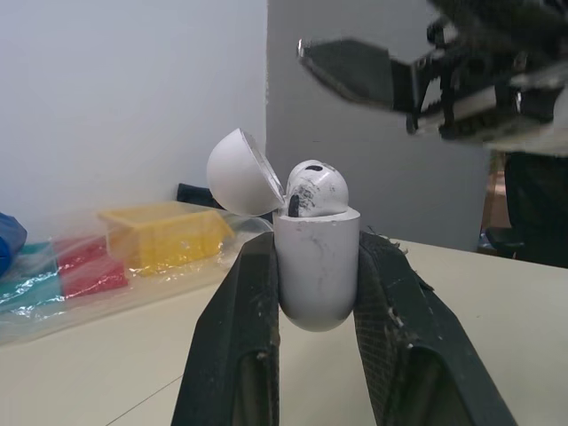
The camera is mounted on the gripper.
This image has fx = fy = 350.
How far back from the lens is pixel 9,214? Tell me briefly.
The depth is 19.7 inches.
Please verify whether the lens is less than 6 inches from pixel 49,343. Write 1 for yes and 0 for no.
0
Need depth of pixel 554,34 from the camera. Tell me briefly.
Around 5.2 inches.
What's the camera's distance to pixel 304,239? Tell me briefly.
Close to 3.0 inches.
Can you tell how far pixel 303,248 is from the camera? Tell me briefly.
Estimated at 3.0 inches.
I want to know how far pixel 392,384 is from the camera. Tell me briefly.
The depth is 2.5 inches.
Can you tell how far pixel 315,295 is from the camera? Tell me briefly.
The depth is 3.1 inches.
